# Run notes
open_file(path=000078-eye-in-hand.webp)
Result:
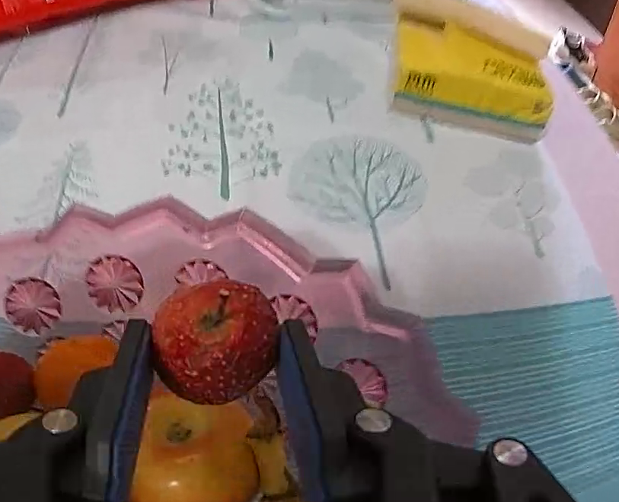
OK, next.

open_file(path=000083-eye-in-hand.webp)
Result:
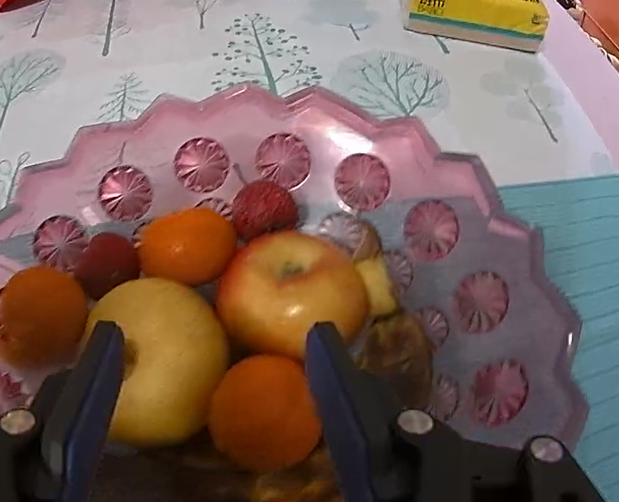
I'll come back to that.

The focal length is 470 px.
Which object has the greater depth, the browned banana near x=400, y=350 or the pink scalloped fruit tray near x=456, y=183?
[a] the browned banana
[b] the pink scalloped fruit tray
[b] the pink scalloped fruit tray
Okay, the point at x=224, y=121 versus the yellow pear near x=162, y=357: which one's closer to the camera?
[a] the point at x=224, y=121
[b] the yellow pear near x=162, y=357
[b] the yellow pear near x=162, y=357
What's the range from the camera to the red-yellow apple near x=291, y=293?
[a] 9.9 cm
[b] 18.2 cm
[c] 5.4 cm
[b] 18.2 cm
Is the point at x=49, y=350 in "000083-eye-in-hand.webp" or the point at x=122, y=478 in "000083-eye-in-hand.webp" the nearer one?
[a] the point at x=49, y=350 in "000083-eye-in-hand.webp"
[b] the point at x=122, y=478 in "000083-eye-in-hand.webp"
[b] the point at x=122, y=478 in "000083-eye-in-hand.webp"
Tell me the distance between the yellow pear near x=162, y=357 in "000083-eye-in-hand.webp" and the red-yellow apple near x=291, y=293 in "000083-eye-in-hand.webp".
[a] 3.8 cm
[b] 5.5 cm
[b] 5.5 cm
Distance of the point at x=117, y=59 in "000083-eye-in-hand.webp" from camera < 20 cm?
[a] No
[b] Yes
[a] No
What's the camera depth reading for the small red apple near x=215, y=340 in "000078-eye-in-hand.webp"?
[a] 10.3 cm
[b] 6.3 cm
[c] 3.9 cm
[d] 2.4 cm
[a] 10.3 cm
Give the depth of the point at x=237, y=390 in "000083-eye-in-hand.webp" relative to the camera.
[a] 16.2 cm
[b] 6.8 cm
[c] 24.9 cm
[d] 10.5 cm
[a] 16.2 cm
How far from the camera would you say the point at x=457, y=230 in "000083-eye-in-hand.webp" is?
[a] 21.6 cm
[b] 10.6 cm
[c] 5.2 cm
[a] 21.6 cm
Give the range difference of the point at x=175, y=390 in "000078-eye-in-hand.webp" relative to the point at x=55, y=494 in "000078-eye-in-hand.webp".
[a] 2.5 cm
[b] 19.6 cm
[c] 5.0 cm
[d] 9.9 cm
[c] 5.0 cm
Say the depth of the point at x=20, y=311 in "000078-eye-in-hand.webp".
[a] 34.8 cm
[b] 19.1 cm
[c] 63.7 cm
[b] 19.1 cm
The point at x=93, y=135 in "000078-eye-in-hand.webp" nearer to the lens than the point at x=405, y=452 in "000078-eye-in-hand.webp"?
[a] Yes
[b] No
[b] No
